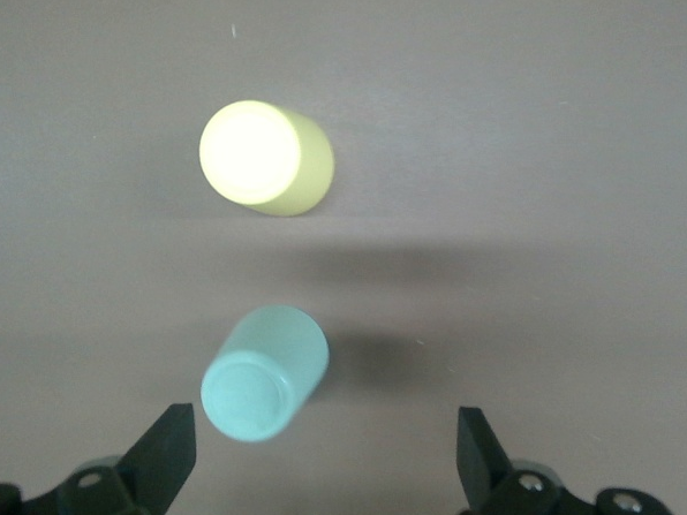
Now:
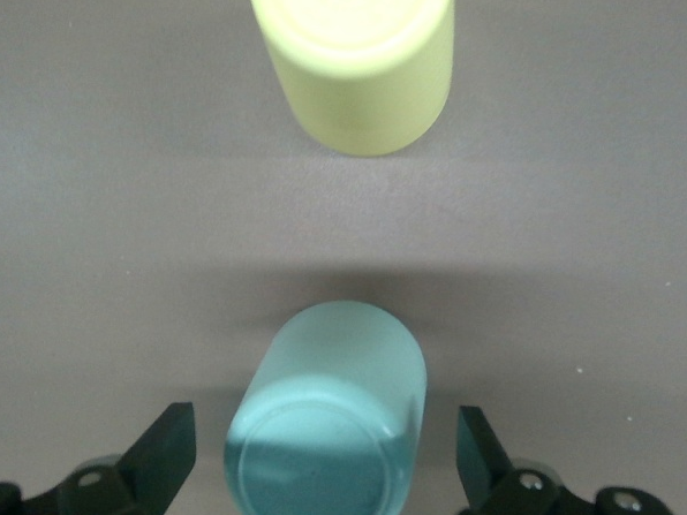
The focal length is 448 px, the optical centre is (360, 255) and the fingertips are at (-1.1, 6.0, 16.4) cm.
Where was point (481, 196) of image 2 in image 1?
[359, 238]
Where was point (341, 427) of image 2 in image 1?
[259, 376]
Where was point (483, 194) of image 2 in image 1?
[360, 236]
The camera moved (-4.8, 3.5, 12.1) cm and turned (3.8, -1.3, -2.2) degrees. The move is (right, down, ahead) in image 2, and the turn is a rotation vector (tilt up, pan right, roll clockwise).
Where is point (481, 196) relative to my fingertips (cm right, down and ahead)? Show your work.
Same point in image 1: (359, 238)
Lens distortion: small
Without the rotation = (359, 238) rotated by (-3.8, 1.3, 2.2) degrees = (369, 268)
Shift in x = 369 − 481 = -112 px
Pixels from centre = 369 − 360 = 9 px
Depth = (focal length × move right − pixels from centre × move ahead) ÷ shift = (448 × (-4.8) − 9 × 12.1) ÷ (-112) = (-2150.4 − 108.9) ÷ (-112) = -2259.3 ÷ (-112) = 20.2 cm
Right of the camera = (x − centre x) × depth ÷ focal length = (481 − 360) × 20.2 ÷ 448 = 5.5 cm
Down from the camera = (y − centre y) × depth ÷ focal length = (196 − 255) × 20.2 ÷ 448 = -2.7 cm
Offset = (right, down, depth) − fingertips = (5.5, -2.7, 20.2) − (-1.1, 6.0, 16.4) = (6.6, -8.7, 3.8) cm
Between the fingers? no
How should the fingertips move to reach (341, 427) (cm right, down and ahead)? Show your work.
Same point in image 1: (259, 376)
Lens distortion: small
Without the rotation = (259, 376) rotated by (-3.8, 1.3, 2.2) degrees = (263, 404)
Shift in x = 263 − 341 = -78 px
Pixels from centre = 263 − 360 = -97 px
Depth = (focal length × move right − pixels from centre × move ahead) ÷ shift = (448 × (-4.8) − (-97) × 12.1) ÷ (-78) = (-2150.4 − (-1173.7)) ÷ (-78) = -976.7 ÷ (-78) = 12.5 cm
Right of the camera = (x − centre x) × depth ÷ focal length = (341 − 360) × 12.5 ÷ 448 = -0.5 cm
Down from the camera = (y − centre y) × depth ÷ focal length = (427 − 255) × 12.5 ÷ 448 = 4.8 cm
Offset = (right, down, depth) − fingertips = (-0.5, 4.8, 12.5) − (-1.1, 6.0, 16.4) = (0.6, -1.2, -3.9) cm
Between the fingers? maybe
